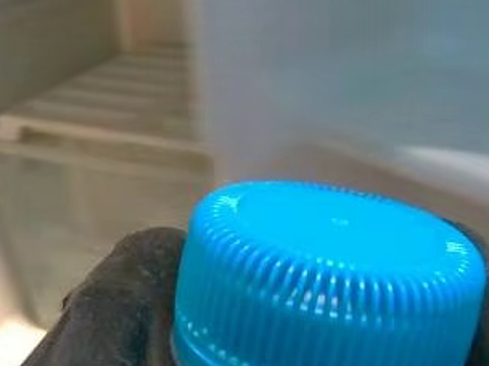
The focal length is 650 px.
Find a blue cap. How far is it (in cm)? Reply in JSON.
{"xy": [330, 302], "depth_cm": 5.9}
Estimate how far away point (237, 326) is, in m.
0.063
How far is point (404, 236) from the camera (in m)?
0.069
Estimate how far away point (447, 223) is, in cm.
7.6
